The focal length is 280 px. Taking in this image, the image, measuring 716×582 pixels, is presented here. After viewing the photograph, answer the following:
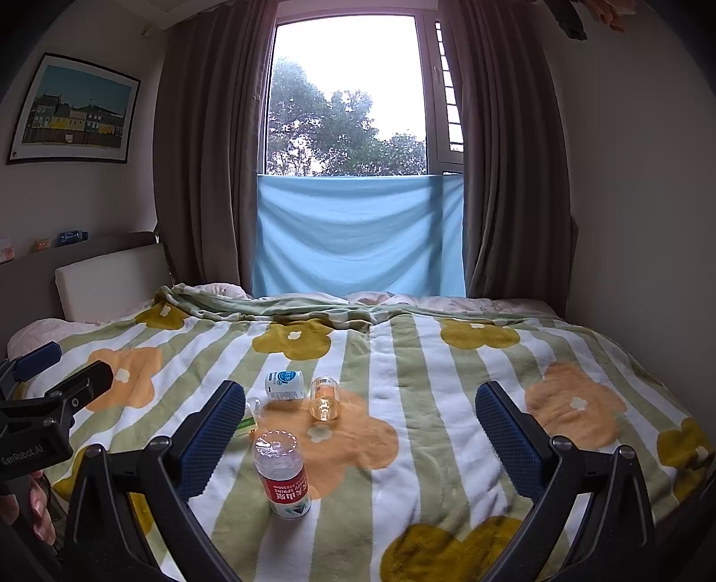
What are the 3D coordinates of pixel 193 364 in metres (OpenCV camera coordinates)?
(-0.448, 0.160, 0.644)

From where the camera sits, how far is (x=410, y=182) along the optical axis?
1.248 m

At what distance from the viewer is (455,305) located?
42.28 inches

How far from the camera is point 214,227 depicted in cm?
110.9

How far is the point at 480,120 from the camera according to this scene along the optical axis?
955mm

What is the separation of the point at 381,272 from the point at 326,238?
1.054 feet

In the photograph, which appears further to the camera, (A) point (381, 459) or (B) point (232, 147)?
(B) point (232, 147)

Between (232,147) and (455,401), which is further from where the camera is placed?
(232,147)

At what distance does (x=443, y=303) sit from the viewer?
1.103m

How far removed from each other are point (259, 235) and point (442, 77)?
1.325m

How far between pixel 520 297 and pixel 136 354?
1565mm

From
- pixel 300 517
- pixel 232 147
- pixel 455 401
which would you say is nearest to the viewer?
pixel 300 517

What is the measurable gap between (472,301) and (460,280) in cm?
26.8

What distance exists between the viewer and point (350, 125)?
1.200 m

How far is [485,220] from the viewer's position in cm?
110.1

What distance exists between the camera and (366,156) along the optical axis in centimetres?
125.4

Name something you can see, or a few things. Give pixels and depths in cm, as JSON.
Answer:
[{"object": "blue cloth", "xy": [358, 235], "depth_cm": 132.9}]

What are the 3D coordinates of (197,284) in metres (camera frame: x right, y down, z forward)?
(-0.822, -0.109, 1.237)
